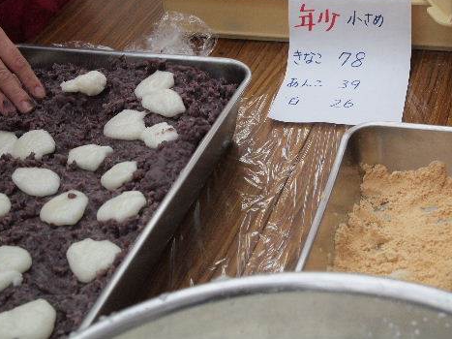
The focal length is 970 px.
> Could you estimate how far the white mochi ball at (91, 258) is from the camera? Give it in inches. Just the number.
36.7
> Distance of the stainless steel tray at (180, 185) from the lens? Give it in inches. Just the number.
38.8
> Which has the larger distance to the camera, the surface at (141, 107) or the surface at (387, 257)?
surface at (141, 107)
> please estimate depth for the surface at (80, 17)
Give it in inches. Just the number.
57.5
> Distance from camera to the surface at (301, 186): does it exceed 18 inches? Answer yes or no.
Yes.
> Judging from the image, how far is the stainless steel tray at (180, 185) from the surface at (387, 257)? Give it in inches. Just the number.
8.6
> Now find how far the surface at (301, 186) is from the white mochi ball at (91, 258). Give it in inches. Just the number.
10.2
